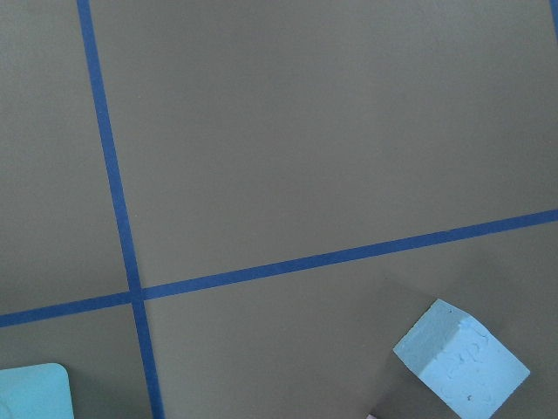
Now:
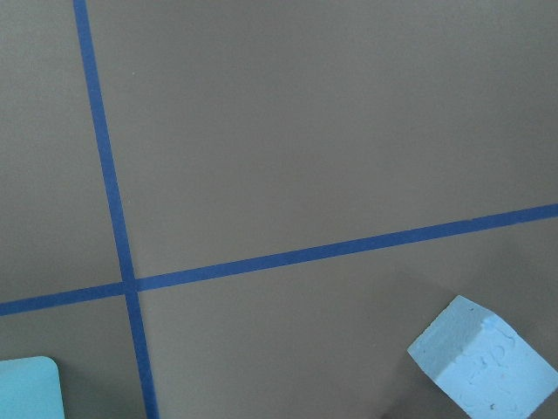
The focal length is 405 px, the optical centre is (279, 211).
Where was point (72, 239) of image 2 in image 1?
[81, 252]
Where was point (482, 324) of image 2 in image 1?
[459, 324]
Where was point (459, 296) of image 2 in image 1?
[438, 300]
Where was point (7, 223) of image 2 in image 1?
[17, 237]
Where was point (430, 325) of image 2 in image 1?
[413, 326]
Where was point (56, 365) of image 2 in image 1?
[65, 371]
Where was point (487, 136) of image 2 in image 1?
[463, 155]
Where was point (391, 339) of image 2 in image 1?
[379, 339]
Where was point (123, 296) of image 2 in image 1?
[129, 304]
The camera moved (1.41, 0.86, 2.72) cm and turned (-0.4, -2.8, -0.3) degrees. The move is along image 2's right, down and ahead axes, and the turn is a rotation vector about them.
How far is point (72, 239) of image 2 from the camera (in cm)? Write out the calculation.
Match in image 1: (81, 252)
Lens distortion: small
With the camera's turn undone = (81, 252) rotated by (0.4, 2.8, 0.3) degrees = (105, 247)
Shift in x = 105 - 72 = 33 px
Pixels from centre = 105 - 279 = -174 px
Depth = (focal length · move right - pixels from centre · move ahead) / shift = (405 · 1.41 - (-174) · 2.72) / 33 = (571.05 - (-473.28)) / 33 = 1044.33 / 33 = 31.6 cm
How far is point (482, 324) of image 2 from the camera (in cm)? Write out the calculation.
Match in image 1: (459, 324)
Lens distortion: small
With the camera's turn undone = (459, 324) rotated by (0.4, 2.8, 0.3) degrees = (482, 325)
Shift in y = 325 - 324 = 1 px, too small to triangulate
Depth by eye ≈ 26.4 cm
